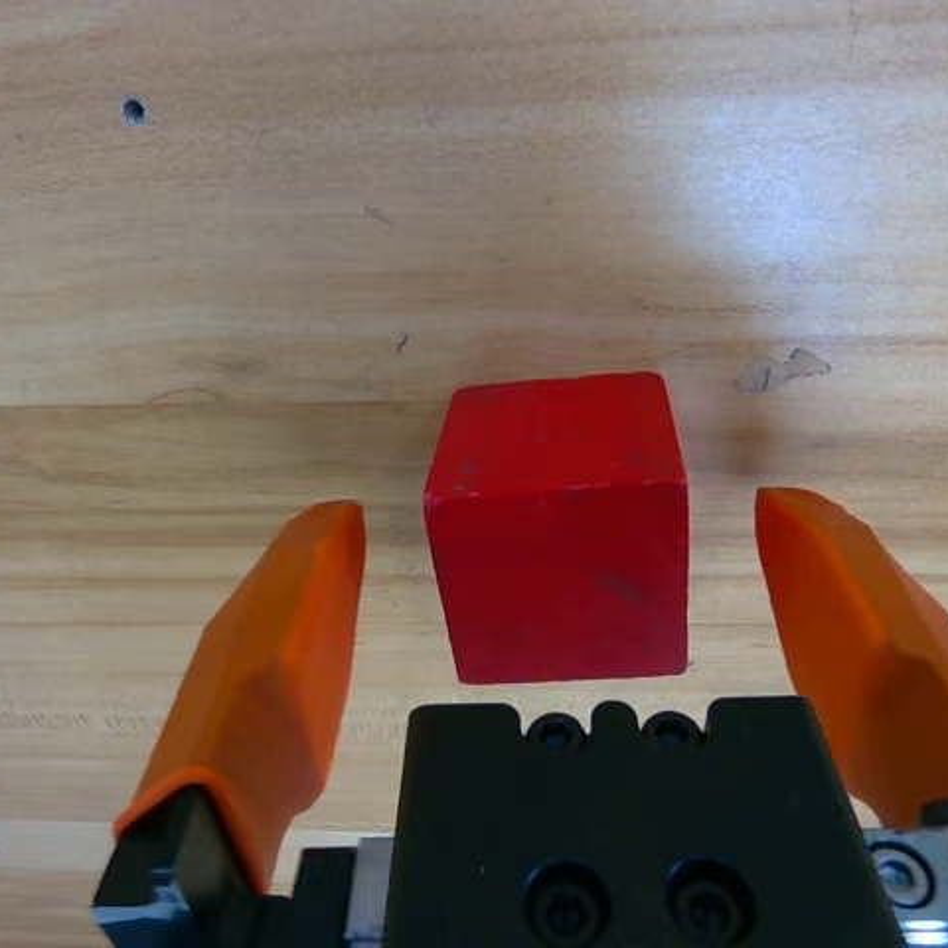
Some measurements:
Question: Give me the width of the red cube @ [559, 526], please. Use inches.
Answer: Probably around 1.5 in.

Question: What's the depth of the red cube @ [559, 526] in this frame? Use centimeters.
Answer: 10.9 cm.

